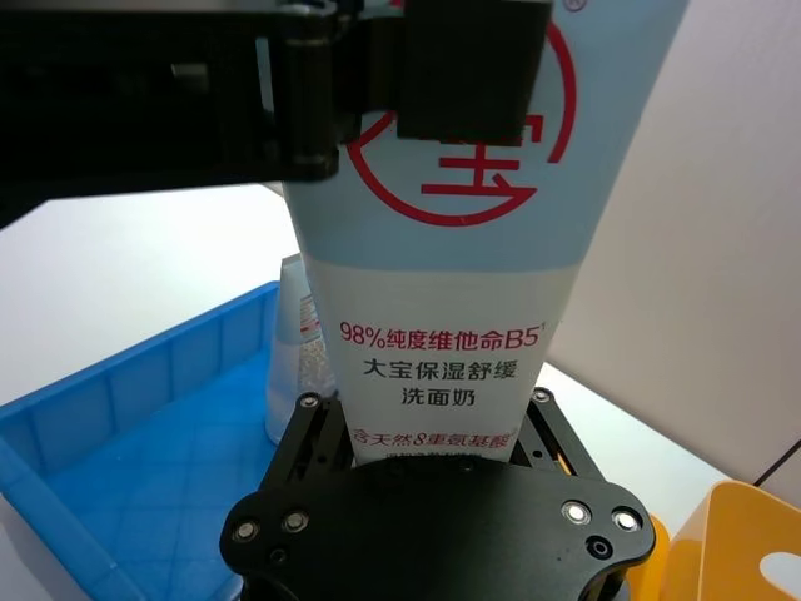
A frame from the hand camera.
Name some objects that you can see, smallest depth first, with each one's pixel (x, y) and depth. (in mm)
clear plastic bottle: [299, 364], 321 mm
blue plastic tray: [129, 467], 342 mm

